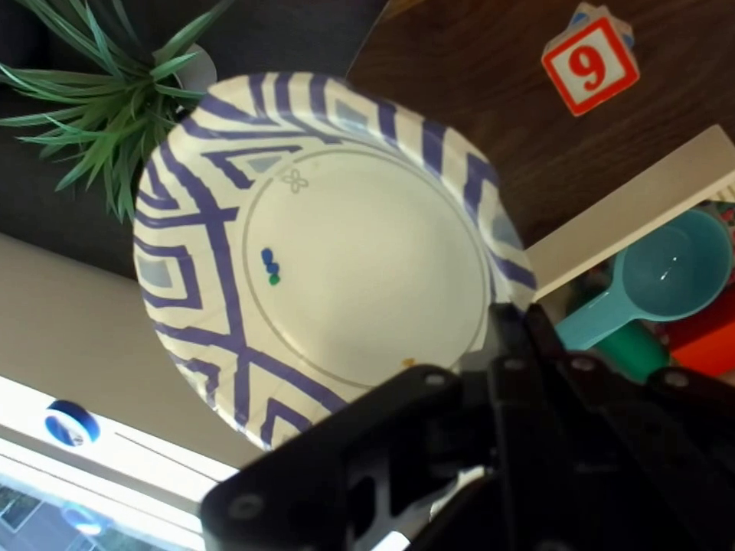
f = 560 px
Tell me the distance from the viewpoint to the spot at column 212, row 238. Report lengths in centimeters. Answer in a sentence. The distance between the lens and the spot at column 212, row 238 is 22.1 cm.
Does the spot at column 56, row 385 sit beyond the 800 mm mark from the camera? yes
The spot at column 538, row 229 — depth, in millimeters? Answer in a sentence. From where the picture was taken, the spot at column 538, row 229 is about 334 mm away.
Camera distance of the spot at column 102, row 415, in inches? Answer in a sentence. Looking through the camera, the spot at column 102, row 415 is about 38.2 in away.
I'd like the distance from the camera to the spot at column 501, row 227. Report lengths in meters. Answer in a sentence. From where the picture was taken, the spot at column 501, row 227 is about 0.163 m away.
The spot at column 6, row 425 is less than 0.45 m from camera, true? no
